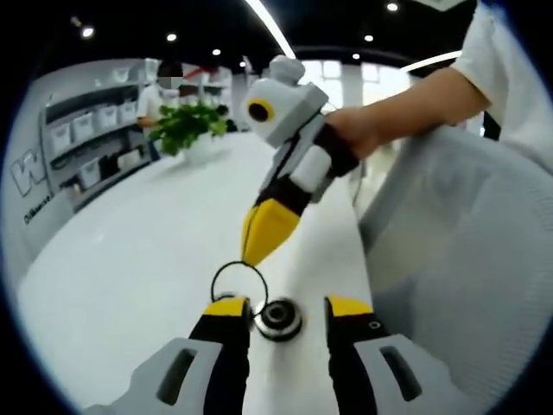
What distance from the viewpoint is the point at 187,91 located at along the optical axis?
2.478 m

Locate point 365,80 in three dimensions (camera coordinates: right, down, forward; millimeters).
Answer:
(2202, -3521, 3591)

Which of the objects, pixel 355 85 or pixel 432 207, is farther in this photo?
pixel 355 85

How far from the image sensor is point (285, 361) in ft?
0.397

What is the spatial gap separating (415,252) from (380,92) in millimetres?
5367

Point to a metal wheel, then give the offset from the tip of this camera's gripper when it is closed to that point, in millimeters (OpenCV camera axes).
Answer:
[279,318], offset (-7, 34, 27)

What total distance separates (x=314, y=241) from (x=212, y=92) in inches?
165.26

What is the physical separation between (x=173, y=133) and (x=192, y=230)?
553mm

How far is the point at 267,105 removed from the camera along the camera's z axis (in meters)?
0.149

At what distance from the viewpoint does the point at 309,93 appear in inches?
5.43

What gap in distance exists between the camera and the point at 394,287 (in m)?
0.179

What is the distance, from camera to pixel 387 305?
0.562 ft

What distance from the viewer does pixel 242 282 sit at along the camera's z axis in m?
0.203

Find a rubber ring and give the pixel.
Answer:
(216,276)

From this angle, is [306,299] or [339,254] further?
[339,254]

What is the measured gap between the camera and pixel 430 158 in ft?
0.555

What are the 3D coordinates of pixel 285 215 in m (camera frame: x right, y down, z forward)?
(0.002, 0.002, 0.127)

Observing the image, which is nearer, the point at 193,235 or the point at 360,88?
the point at 193,235

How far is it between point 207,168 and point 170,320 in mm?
596
